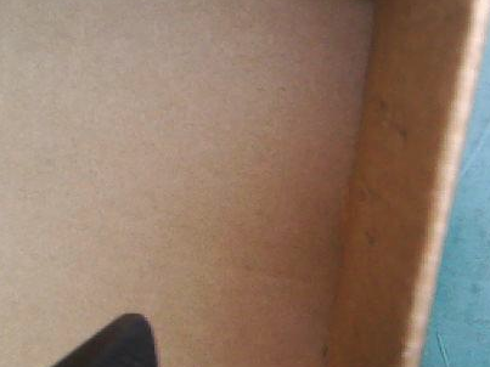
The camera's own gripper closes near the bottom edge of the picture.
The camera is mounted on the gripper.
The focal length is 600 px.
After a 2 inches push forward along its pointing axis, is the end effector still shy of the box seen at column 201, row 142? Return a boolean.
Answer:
true
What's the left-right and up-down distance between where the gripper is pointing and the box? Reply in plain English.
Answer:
1.6 inches to the left and 0.9 inches up in the gripper's frame.
